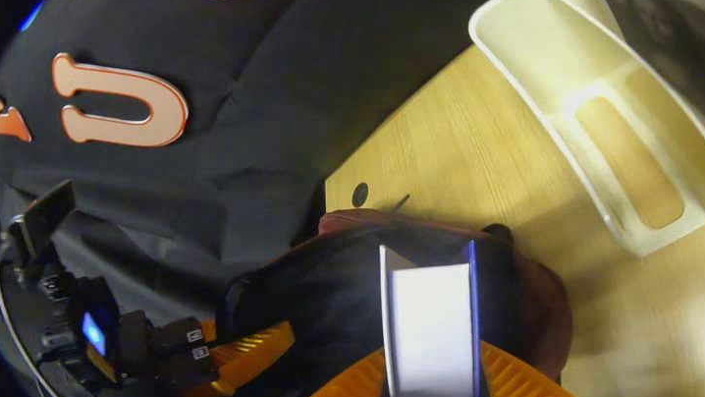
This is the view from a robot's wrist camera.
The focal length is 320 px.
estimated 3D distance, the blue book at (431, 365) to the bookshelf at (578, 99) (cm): 35.7
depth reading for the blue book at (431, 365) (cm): 10.2
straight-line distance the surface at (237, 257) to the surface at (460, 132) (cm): 60.0
